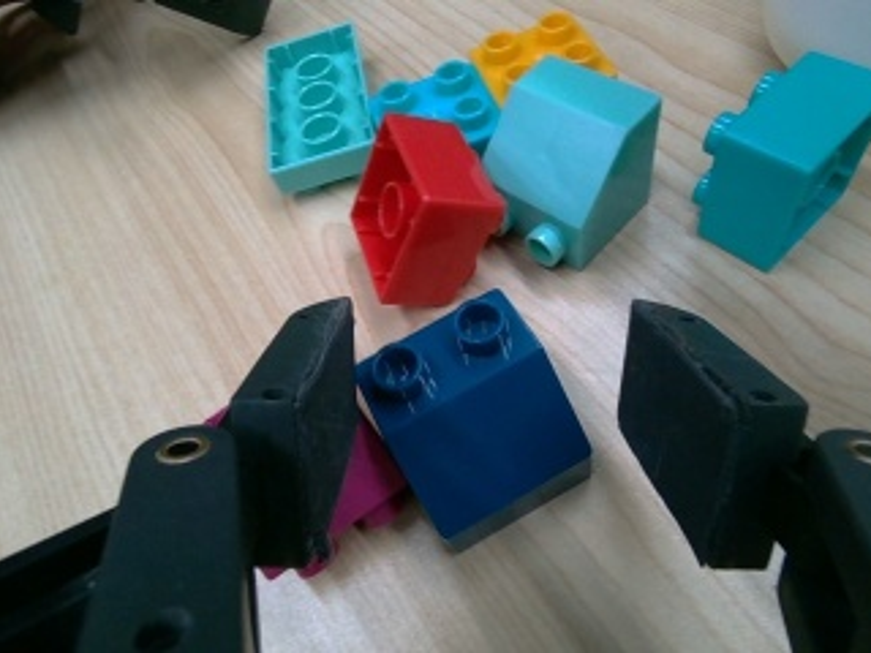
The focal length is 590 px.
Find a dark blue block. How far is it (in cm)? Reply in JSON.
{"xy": [477, 425], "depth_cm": 10.4}
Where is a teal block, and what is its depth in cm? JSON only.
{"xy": [572, 142], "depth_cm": 12.9}
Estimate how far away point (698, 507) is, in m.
0.076
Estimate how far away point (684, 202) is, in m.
0.148
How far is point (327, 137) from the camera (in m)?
0.171
